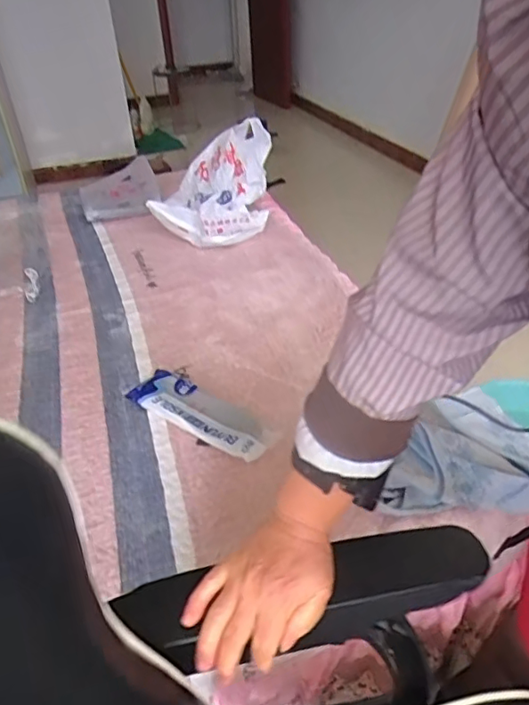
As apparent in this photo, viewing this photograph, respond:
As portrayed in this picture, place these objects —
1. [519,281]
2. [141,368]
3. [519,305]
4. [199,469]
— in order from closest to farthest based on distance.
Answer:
1. [519,281]
2. [519,305]
3. [199,469]
4. [141,368]

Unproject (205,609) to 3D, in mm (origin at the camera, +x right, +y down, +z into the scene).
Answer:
(-48, 210, 457)

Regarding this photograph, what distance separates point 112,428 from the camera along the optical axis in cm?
102.2

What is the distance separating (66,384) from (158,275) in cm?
51.2

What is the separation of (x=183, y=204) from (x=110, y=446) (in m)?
0.978

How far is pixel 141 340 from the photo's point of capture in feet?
4.205

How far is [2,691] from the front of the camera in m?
0.288

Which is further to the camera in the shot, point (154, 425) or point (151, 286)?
point (151, 286)

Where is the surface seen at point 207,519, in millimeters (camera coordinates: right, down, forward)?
(-85, 246, 823)

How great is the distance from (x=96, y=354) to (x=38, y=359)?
0.397 ft

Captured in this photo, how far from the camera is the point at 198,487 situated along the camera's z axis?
2.909 feet

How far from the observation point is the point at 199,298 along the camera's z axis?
1413mm

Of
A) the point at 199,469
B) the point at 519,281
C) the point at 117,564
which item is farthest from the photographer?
the point at 199,469

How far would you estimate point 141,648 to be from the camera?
40.5 cm

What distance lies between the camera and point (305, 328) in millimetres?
1250

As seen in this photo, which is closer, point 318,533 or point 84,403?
point 318,533

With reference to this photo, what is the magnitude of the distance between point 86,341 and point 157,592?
2.888 feet

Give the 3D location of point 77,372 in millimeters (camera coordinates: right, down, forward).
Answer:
(-397, 43, 1190)

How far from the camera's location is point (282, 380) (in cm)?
110.8

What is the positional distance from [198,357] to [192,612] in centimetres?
78.6

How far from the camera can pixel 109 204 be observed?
200.6 cm

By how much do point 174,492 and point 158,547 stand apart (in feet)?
0.364

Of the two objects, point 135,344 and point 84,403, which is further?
point 135,344
